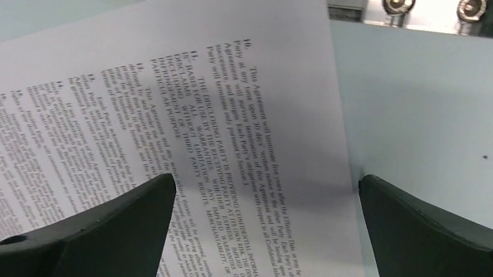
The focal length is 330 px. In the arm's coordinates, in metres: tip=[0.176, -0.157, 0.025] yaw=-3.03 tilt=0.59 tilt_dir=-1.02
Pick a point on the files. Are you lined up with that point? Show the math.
Files: pixel (166, 109)
Where the gripper would land: (275, 163)
Offset right in the image: about -0.054 m
Offset up in the image: about 0.026 m
Image right, in the arm's axes = (cos(yaw), sin(yaw)) = (cos(-3.03), sin(-3.03)) = (-0.994, -0.111)
Image up, in the arm's axes = (-sin(yaw), cos(yaw)) = (0.111, -0.994)
Move = offset right * image right + offset up * image up = -0.054 * (-0.994, -0.111) + 0.026 * (0.111, -0.994) = (0.057, -0.020) m
Goal = tip + move = (0.176, -0.157) + (0.057, -0.020) = (0.233, -0.177) m
Length of the move = sqrt(0.057^2 + (-0.020)^2) = 0.060 m
Lined up (within 0.02 m)? 0.060 >= 0.02, so no
